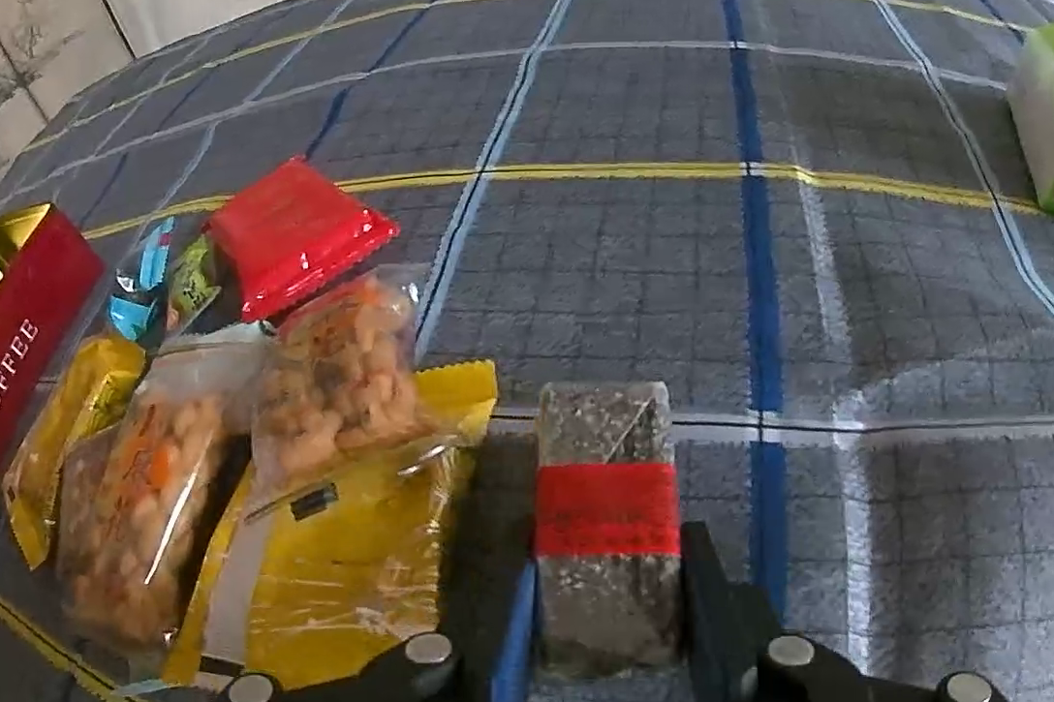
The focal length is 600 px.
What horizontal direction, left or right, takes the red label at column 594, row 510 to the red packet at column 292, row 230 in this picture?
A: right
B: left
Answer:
B
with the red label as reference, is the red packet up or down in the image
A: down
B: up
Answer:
B
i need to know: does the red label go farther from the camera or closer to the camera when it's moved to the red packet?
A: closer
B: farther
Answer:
B
